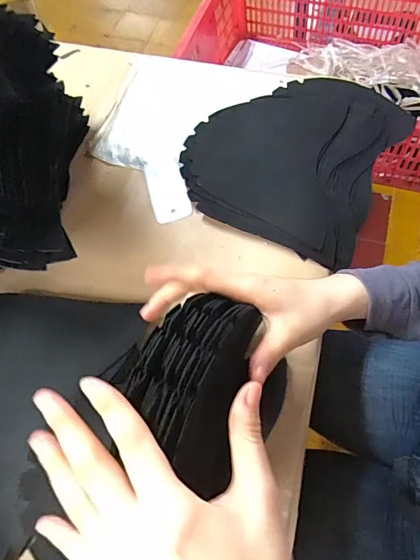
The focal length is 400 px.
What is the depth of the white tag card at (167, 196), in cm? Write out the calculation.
Opposite edges: (158, 160), (177, 221)
Real size: about 9.0 cm
Size in the image = sqrt((177 - 158)^2 + (221 - 160)^2) = 64 px
Depth = focal length * real size / size in the image = 400 * 9.0 / 64 = 56.2 cm
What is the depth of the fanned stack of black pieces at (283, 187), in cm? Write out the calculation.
Opposite edges: (187, 137), (366, 220)
Real size: about 28.5 cm
Size in the image = sqrt((366 - 187)^2 + (220 - 137)^2) = 197 px
Depth = focal length * real size / size in the image = 400 * 28.5 / 197 = 57.9 cm
